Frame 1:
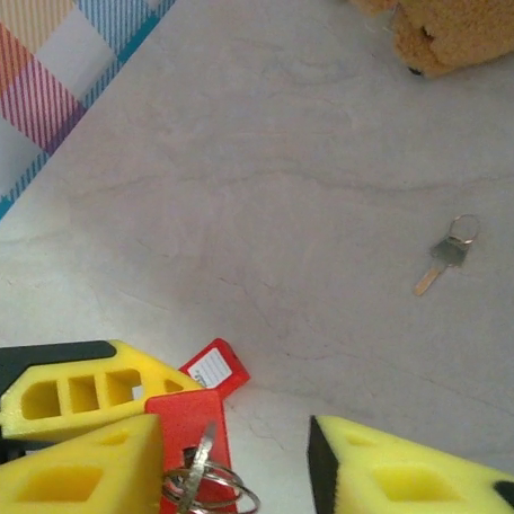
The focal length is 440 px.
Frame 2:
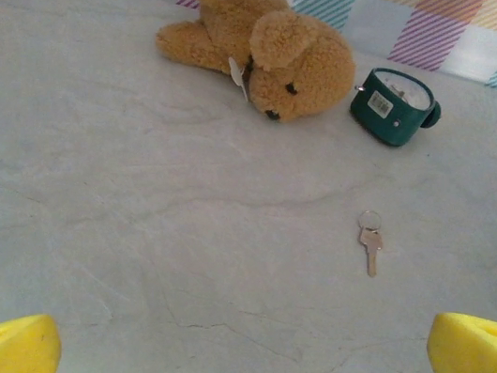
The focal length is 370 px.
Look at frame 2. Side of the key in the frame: right.
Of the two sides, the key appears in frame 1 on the right.
